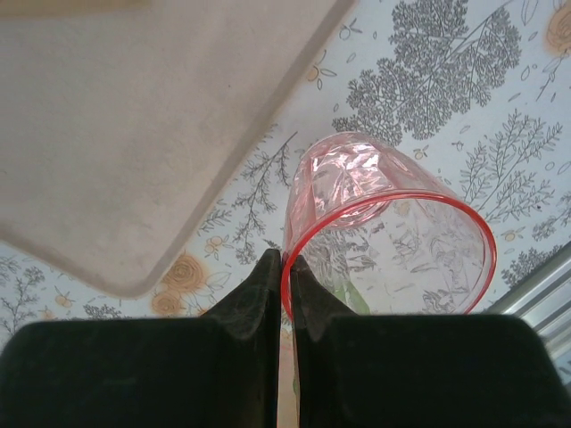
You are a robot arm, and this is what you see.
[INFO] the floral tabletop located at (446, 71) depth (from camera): 9 inches
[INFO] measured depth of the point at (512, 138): 10 inches
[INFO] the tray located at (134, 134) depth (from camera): 10 inches
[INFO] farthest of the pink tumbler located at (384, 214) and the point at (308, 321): the pink tumbler located at (384, 214)
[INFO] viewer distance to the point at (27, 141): 10 inches
